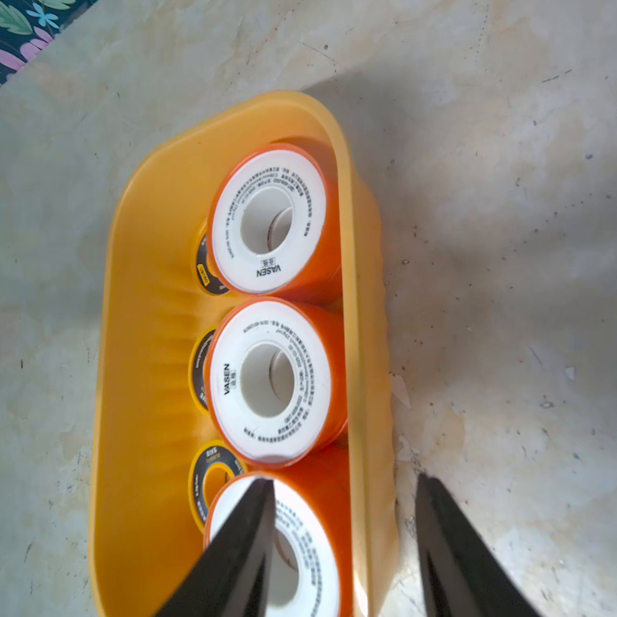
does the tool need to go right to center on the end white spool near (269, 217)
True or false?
False
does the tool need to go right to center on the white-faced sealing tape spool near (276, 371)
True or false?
False
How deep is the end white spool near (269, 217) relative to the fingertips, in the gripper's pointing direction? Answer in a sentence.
The forward distance from the fingertips along the gripper's pointing direction to the end white spool near (269, 217) is 11.5 centimetres.
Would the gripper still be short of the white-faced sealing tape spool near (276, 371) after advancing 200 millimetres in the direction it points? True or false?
False
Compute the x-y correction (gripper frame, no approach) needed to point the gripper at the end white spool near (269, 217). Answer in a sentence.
To line the gripper up with the end white spool near (269, 217) in its own frame, it should move 3.3 centimetres to the left and 4.4 centimetres up.
